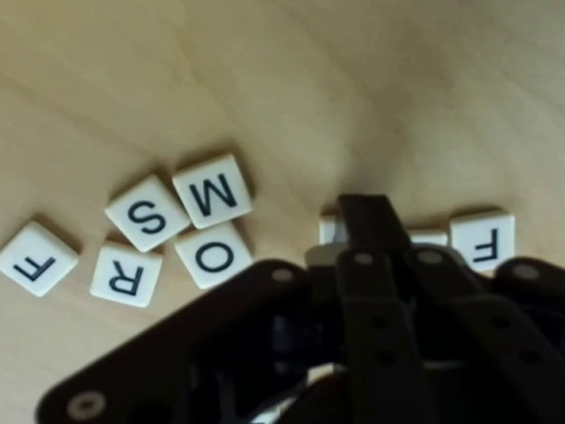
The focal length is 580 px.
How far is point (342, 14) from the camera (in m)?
0.150
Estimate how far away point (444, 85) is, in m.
0.158
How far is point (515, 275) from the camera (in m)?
0.120
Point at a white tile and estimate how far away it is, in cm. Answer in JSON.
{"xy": [37, 259], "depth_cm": 17.1}
